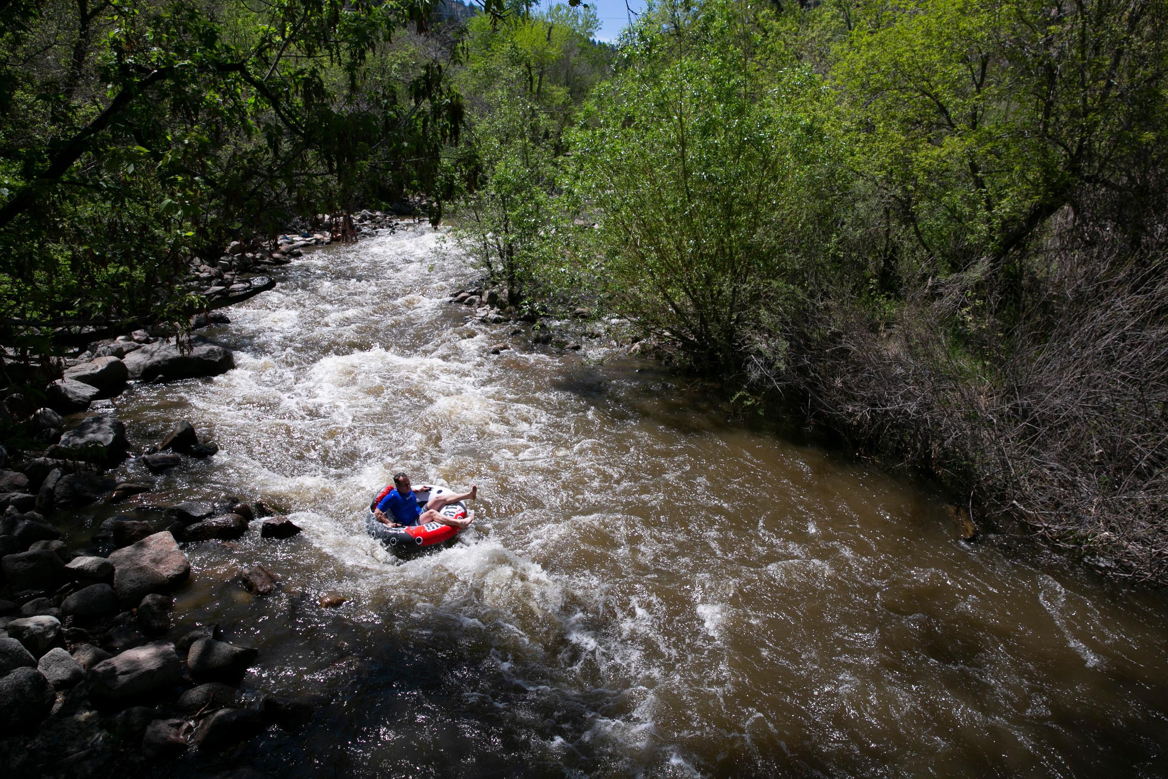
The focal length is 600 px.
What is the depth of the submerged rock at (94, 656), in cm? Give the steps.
Edge pixels: (84, 669), (111, 654)
Physical size: about 26.0 cm
Apparent size = sqrt((111 - 84)^2 + (669 - 654)^2) = 31 px
Distance = focal length * physical size / apparent size = 600 * 26.0 / 31 = 503.2 cm
